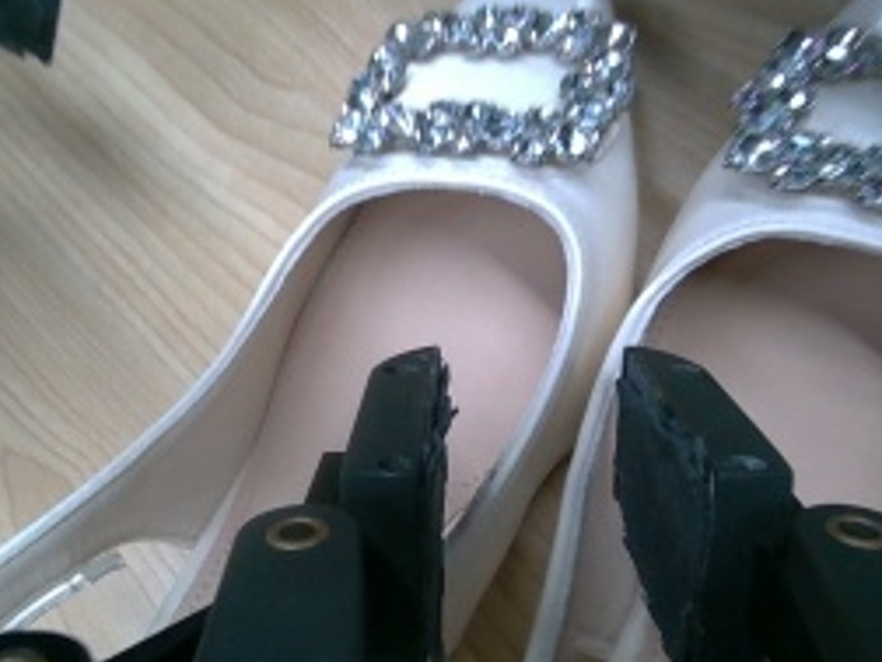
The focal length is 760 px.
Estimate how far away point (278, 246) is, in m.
0.201
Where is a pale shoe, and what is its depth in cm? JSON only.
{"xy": [460, 250], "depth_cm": 16.4}
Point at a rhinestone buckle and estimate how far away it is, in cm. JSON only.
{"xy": [558, 134], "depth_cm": 13.4}
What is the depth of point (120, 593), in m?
0.187
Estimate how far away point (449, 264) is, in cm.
16.4
